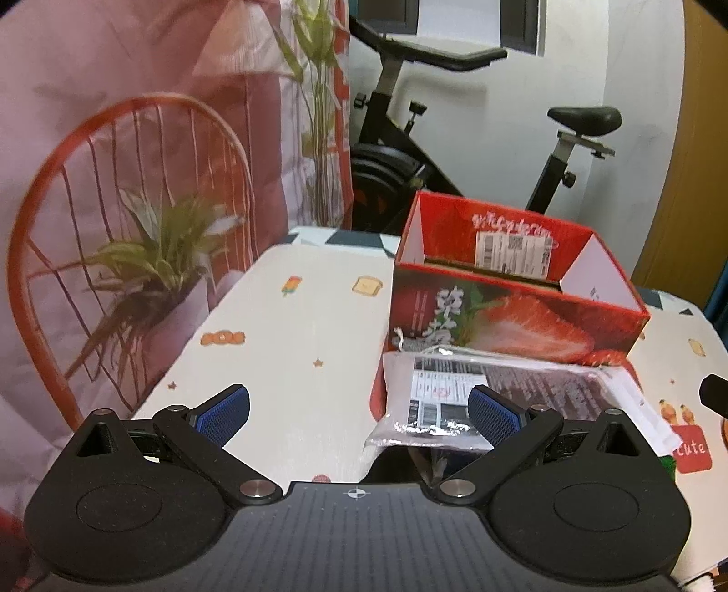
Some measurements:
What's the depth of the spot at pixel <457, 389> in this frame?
0.29 m
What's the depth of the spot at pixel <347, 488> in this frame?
0.06 m
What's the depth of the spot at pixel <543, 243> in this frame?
0.49 m
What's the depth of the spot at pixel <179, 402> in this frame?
0.34 m
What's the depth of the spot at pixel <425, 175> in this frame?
1.00 m
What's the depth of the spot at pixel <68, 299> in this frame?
0.22 m
